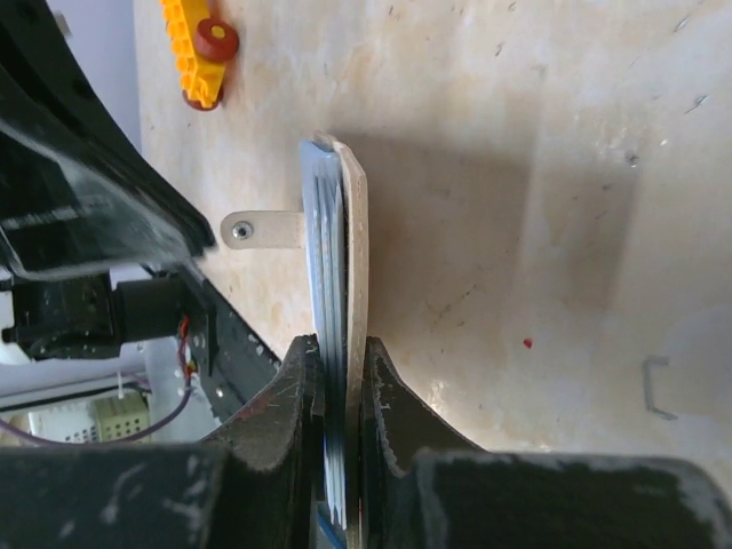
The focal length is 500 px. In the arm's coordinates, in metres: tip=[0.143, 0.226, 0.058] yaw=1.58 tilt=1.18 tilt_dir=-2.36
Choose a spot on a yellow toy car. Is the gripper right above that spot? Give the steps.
Yellow toy car: pixel (204, 37)
Where the gripper would land: (464, 326)
Offset right in the picture: about -0.210 m
Offset up in the picture: about 0.147 m
Picture right, in the arm's axes = (cos(yaw), sin(yaw)) = (cos(1.58), sin(1.58)) = (-0.009, 1.000)
Picture up, in the arm's axes = (-sin(yaw), cos(yaw)) = (-1.000, -0.009)
Move = offset right * picture right + offset up * picture up = -0.210 * (-0.009, 1.000) + 0.147 * (-1.000, -0.009) = (-0.145, -0.211) m
Target = tip + move = (0.143, 0.226) + (-0.145, -0.211) = (-0.002, 0.015) m
Length of the move = sqrt((-0.145)^2 + (-0.211)^2) = 0.256 m
Lined up (within 0.02 m)? 0.256 >= 0.02, so no
